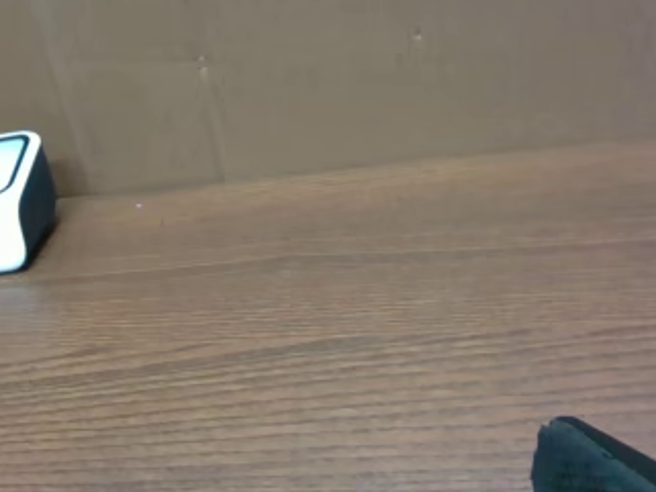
Along the camera's viewing axis, the point at (587, 282) is 43.5 cm out.
From the viewpoint of this photo, the point at (438, 164) is 61.3 cm away.
As for the point at (585, 454) and the point at (205, 458), the farther away is the point at (205, 458).
The direct distance between the point at (585, 454) and the point at (587, 282) works out to 36.3 cm.
As far as I can tell, the point at (305, 156) is 63.2 cm from the camera.
